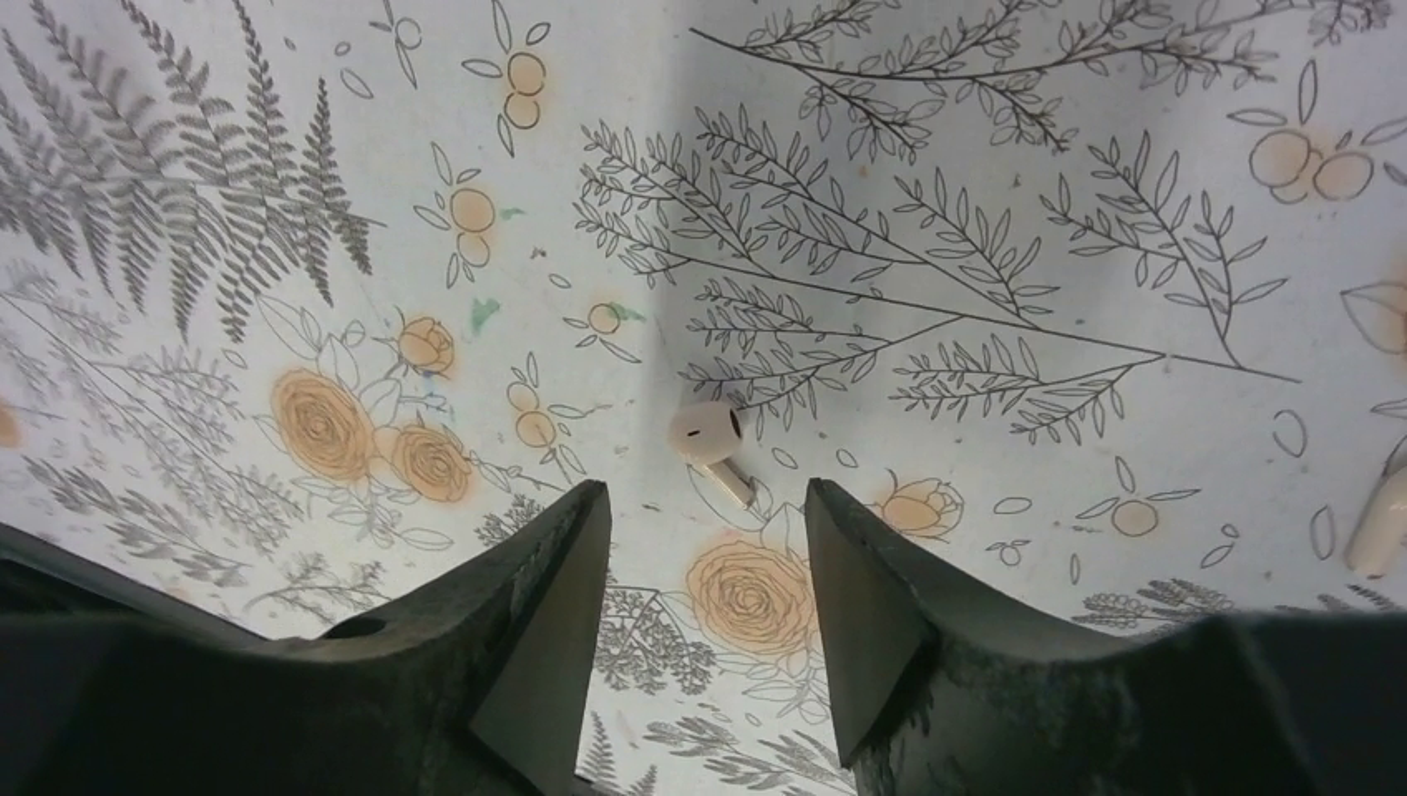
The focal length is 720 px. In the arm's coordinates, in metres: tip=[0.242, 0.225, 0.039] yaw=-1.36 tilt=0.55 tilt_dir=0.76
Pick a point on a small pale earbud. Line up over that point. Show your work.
Small pale earbud: pixel (705, 430)
Where the gripper would land: (751, 424)
Gap right in the picture ≈ -0.010 m
Gap up in the picture ≈ -0.001 m
Picture right, in the arm's axes = (cos(yaw), sin(yaw)) = (cos(-1.36), sin(-1.36)) = (0.209, -0.978)
Picture up, in the arm's axes = (-sin(yaw), cos(yaw)) = (0.978, 0.209)
Move = gap right × picture right + gap up × picture up = -0.010 × (0.209, -0.978) + (-0.001) × (0.978, 0.209) = (-0.003, 0.010) m
New position = tip + move = (0.242, 0.225) + (-0.003, 0.010) = (0.239, 0.235) m
Distance to move = √((-0.003)² + 0.010²) = 0.010 m
Lined up before moving (within 0.02 m)? 0.010 < 0.02, so yes
